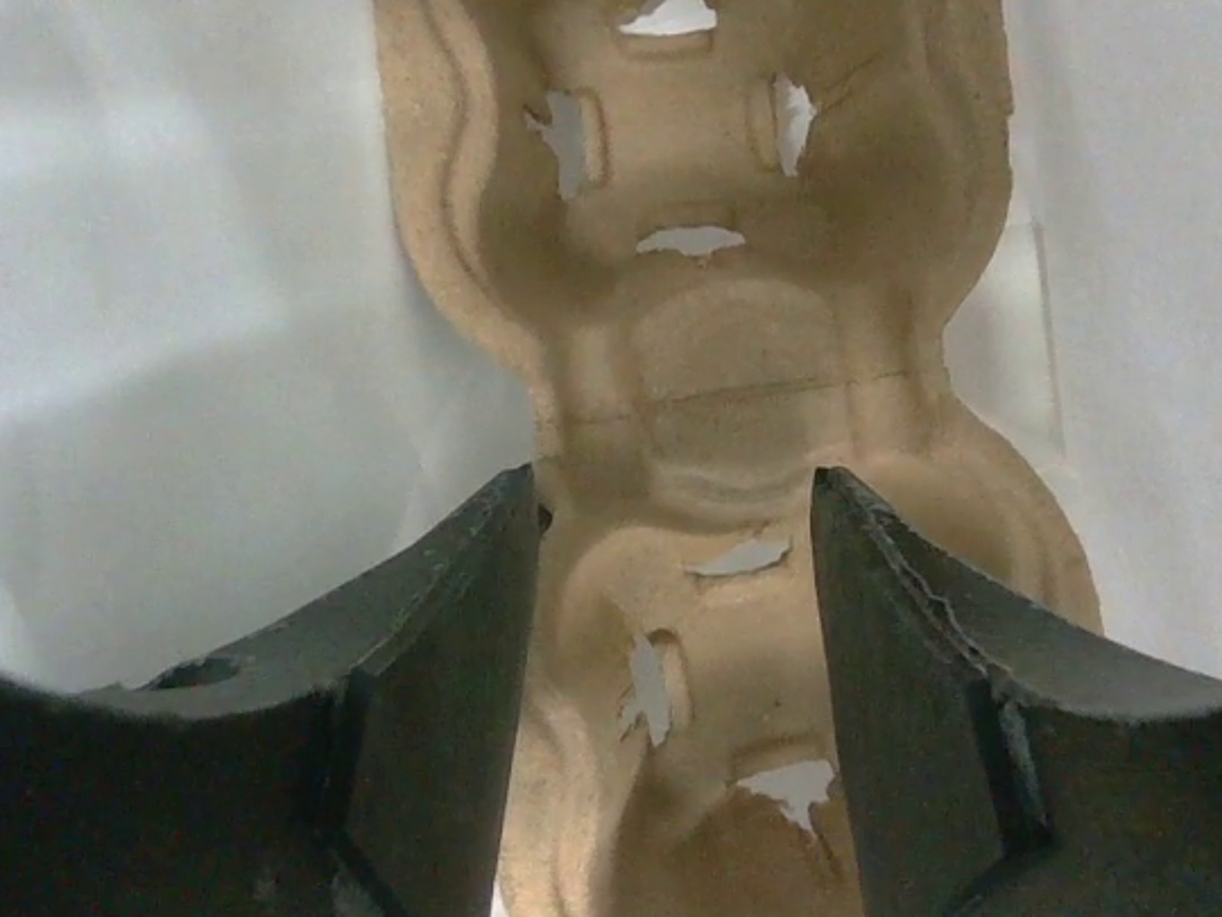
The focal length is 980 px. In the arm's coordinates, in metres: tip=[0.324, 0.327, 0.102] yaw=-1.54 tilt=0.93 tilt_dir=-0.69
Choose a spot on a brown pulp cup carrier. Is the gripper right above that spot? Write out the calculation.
Brown pulp cup carrier: at (725, 379)
Where the gripper would land: (580, 449)
Error right in the picture ≈ 0.024 m
Error up in the picture ≈ 0.010 m
Picture right, in the arm's axes = (cos(yaw), sin(yaw)) = (cos(-1.54), sin(-1.54)) = (0.031, -1.000)
Picture up, in the arm's axes = (-sin(yaw), cos(yaw)) = (1.000, 0.031)
Move = error right * picture right + error up * picture up = 0.024 * (0.031, -1.000) + 0.010 * (1.000, 0.031) = (0.011, -0.024) m
Goal = tip + move = (0.324, 0.327) + (0.011, -0.024) = (0.335, 0.303) m
Length of the move = sqrt(0.011^2 + (-0.024)^2) = 0.026 m
Lined up (within 0.02 m)? 0.026 >= 0.02, so no
